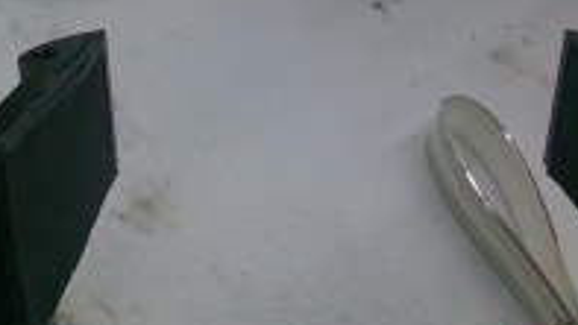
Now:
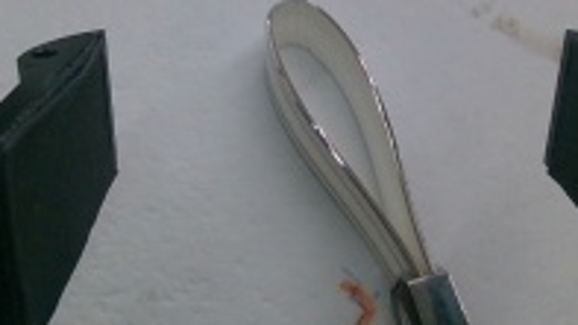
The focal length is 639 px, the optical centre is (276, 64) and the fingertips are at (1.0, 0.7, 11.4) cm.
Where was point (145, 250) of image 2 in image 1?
[338, 283]
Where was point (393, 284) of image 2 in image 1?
out of view
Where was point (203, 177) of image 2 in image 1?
[383, 231]
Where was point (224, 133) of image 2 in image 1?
[397, 197]
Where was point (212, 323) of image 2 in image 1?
out of view
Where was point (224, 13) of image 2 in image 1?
[391, 101]
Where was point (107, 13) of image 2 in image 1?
[294, 92]
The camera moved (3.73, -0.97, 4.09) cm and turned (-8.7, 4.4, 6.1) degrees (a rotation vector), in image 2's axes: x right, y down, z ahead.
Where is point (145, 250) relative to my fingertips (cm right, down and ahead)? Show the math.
Same point in image 1: (338, 283)
Lens distortion: small
Corrected for the turn = (338, 283) rotated by (8.7, -4.4, -6.1) degrees = (304, 174)
Parallax in x = 304 - 145 = 159 px
Pixels from centre = 304 - 276 = 28 px
Depth = (focal length * move right - pixels from centre * move ahead) / parallax = (639 * 3.73 - 28 * 4.09) / 159 = (2383.47 - 114.52) / 159 = 2268.95 / 159 = 14.3 cm
Right of the camera = (x - centre x) * depth / focal length = (145 - 276) * 14.3 / 639 = -2.9 cm
Down from the camera = (y - centre y) * depth / focal length = (250 - 64) * 14.3 / 639 = 4.2 cm
From the fingertips = (right, down, depth) - fingertips = (-2.9, 4.2, 14.3) - (1.0, 0.7, 11.4) = (-3.9, 3.5, 2.9) cm
Between the fingers? no
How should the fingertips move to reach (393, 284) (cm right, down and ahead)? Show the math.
Same point in image 1: out of view, so can't triangulate
Estimated depth ≈ 13.4 cm
Right of the camera = (x - centre x) * depth / focal length = (393 - 276) * 13.4 / 639 = 2.5 cm
Down from the camera = (y - centre y) * depth / focal length = (284 - 64) * 13.4 / 639 = 4.6 cm
From the fingertips = (right, down, depth) - fingertips = (2.5, 4.6, 13.4) - (1.0, 0.7, 11.4) = (1.5, 3.9, 2.0) cm
Between the fingers? no
